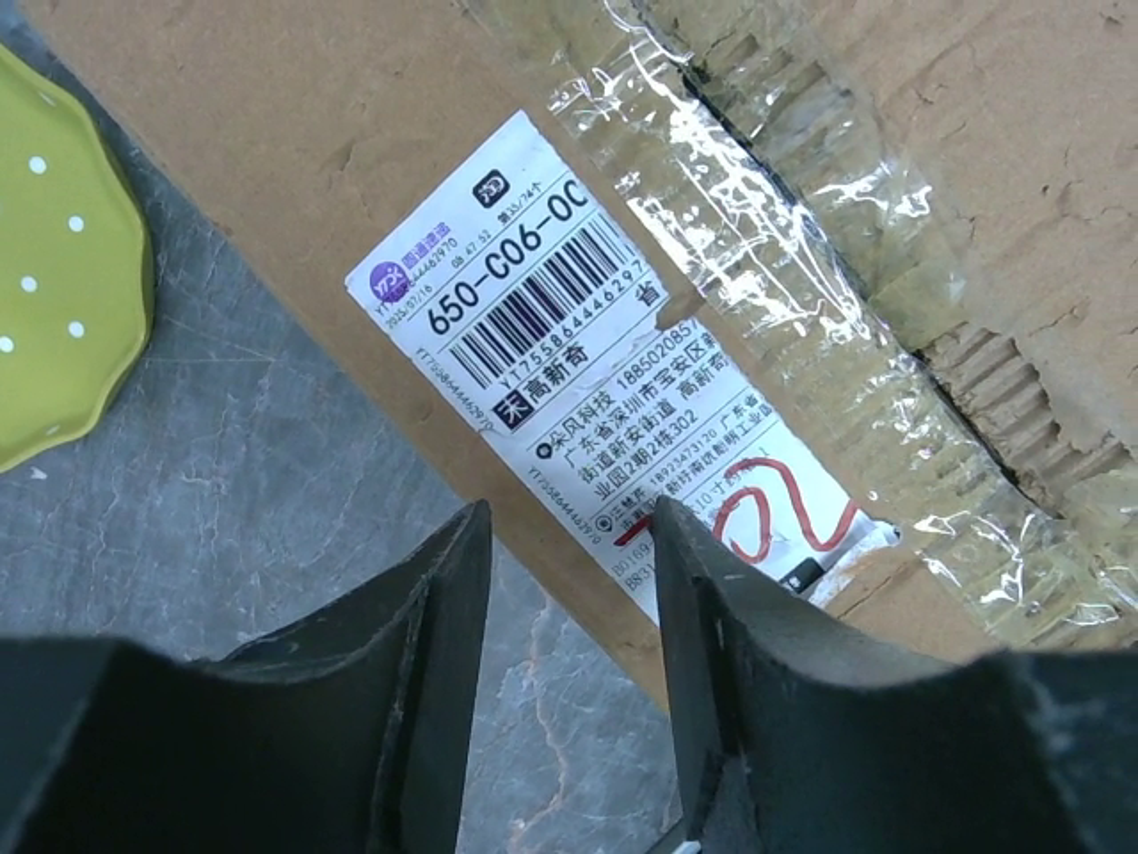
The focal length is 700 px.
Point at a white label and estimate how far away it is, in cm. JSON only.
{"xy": [511, 289], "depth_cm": 14.0}
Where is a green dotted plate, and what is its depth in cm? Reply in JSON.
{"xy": [77, 283], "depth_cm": 31.8}
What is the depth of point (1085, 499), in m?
0.15
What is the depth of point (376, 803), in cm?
6.9
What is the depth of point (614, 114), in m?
0.14
